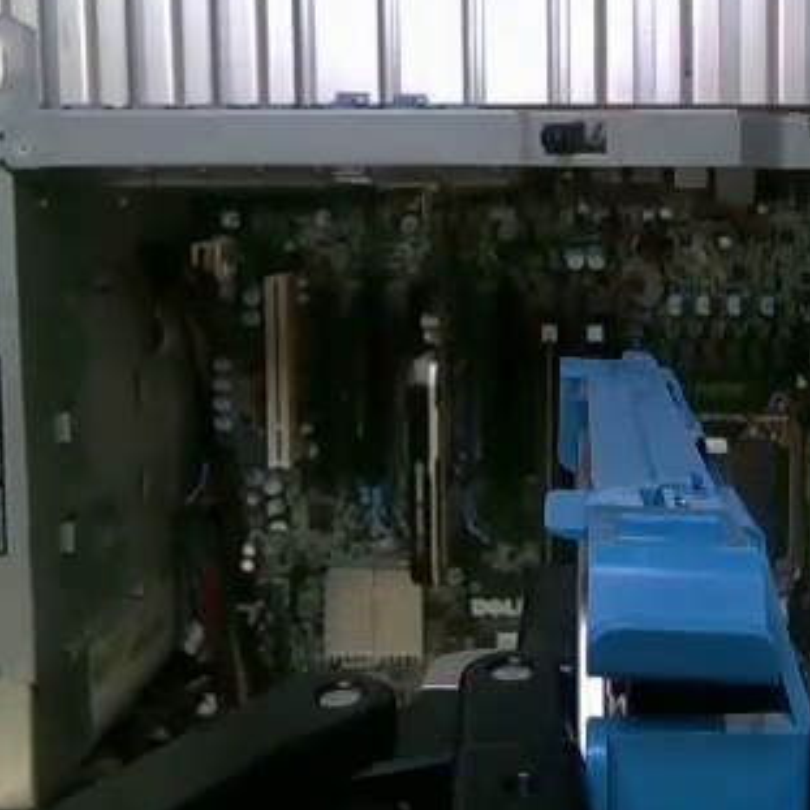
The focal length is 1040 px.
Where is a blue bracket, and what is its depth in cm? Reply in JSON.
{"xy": [701, 795], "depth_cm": 10.1}
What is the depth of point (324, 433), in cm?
47.5
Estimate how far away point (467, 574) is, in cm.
48.2
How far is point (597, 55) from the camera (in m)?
0.48
